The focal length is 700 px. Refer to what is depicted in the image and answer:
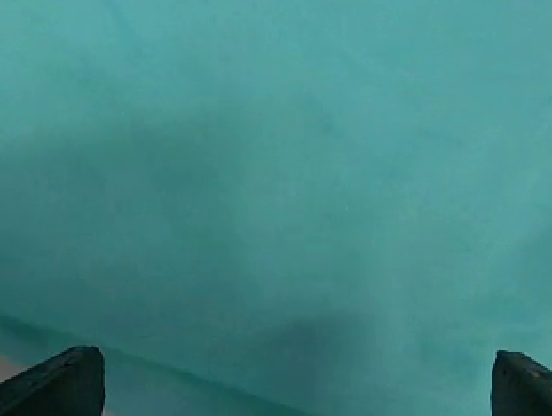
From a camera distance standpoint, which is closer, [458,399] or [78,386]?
[78,386]

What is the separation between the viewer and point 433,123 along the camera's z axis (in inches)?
8.96

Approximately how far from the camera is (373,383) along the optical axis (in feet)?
0.759

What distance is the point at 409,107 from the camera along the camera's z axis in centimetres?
22.5

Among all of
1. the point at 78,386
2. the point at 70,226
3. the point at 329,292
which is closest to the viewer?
the point at 78,386

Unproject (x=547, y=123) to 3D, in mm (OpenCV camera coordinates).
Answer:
(93, -29, 239)

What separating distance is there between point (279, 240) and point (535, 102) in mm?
100

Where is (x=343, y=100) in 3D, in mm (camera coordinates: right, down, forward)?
(21, -33, 219)

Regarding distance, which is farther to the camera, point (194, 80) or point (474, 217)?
point (474, 217)

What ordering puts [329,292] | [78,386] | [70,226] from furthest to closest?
1. [329,292]
2. [70,226]
3. [78,386]

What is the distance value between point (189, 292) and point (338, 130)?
0.068 metres

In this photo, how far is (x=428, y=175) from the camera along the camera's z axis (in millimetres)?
229

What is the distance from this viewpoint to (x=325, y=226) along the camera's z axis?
0.222 meters

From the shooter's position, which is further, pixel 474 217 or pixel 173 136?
pixel 474 217

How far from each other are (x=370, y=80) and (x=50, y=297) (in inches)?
4.55

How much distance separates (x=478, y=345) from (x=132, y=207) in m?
0.128

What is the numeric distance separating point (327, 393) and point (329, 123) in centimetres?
8.8

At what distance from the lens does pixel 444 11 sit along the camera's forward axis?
225 millimetres

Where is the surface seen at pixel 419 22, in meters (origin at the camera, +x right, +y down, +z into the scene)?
(0.045, -0.058, 0.223)

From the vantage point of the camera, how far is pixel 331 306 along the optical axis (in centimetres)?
22.5

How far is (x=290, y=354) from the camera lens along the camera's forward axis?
22.3 cm

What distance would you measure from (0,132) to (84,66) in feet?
0.094

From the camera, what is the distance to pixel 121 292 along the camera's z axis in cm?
20.7
